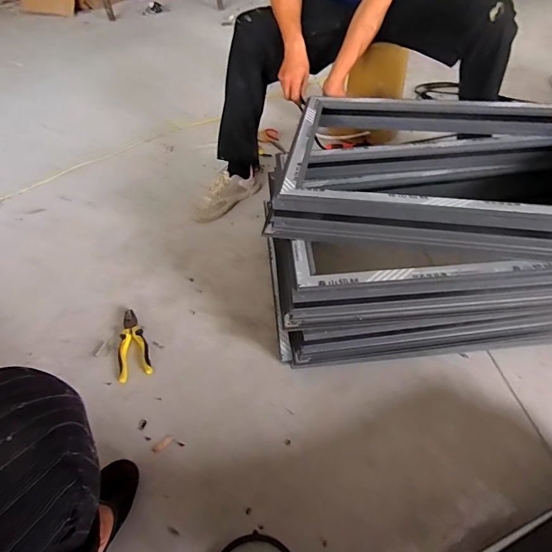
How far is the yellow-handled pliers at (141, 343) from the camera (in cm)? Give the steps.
Opposite edges: (125, 310), (126, 380)
Real size parallel to the image plane ≈ 16.4 cm
Apparent size = sqrt((126 - 125)^2 + (380 - 310)^2) = 70 px
Focal length ≈ 370 px
Depth = focal length * real size / apparent size = 370 * 16.4 / 70 = 86.7 cm
